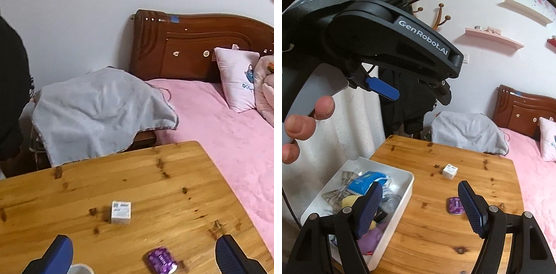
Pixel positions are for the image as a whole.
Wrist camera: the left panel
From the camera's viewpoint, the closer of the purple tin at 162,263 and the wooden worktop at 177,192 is the purple tin.
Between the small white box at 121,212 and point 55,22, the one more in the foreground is the small white box at 121,212.
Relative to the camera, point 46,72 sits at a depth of 92 centimeters.
